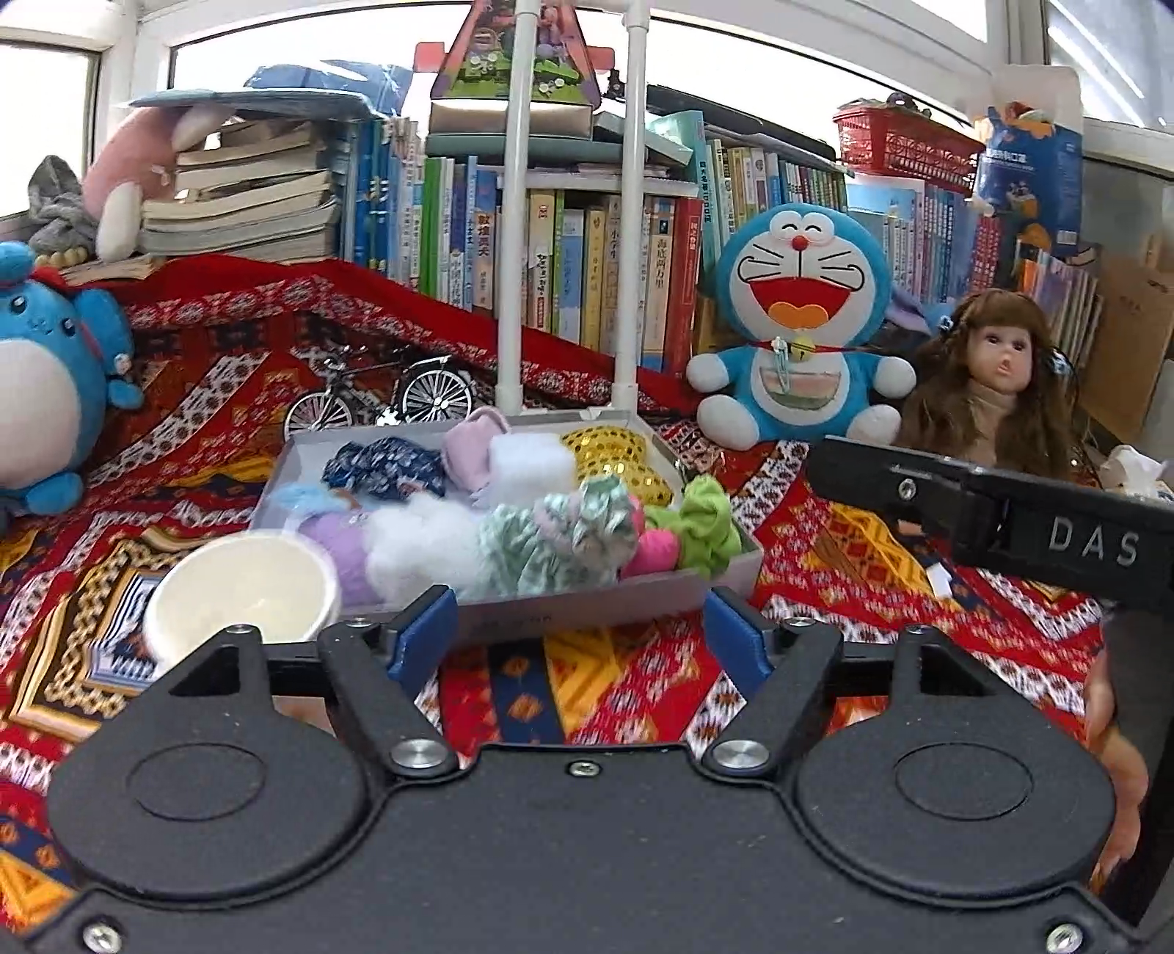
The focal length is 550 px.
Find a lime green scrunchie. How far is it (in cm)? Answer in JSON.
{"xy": [701, 518], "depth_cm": 30.2}
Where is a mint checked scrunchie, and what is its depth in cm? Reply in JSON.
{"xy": [569, 533], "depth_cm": 28.6}
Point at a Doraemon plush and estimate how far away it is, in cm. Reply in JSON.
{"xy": [797, 331], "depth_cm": 47.2}
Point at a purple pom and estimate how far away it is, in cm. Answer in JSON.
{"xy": [342, 544], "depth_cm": 29.2}
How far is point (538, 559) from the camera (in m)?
0.29
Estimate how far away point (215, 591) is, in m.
0.18
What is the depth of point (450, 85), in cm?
46.6
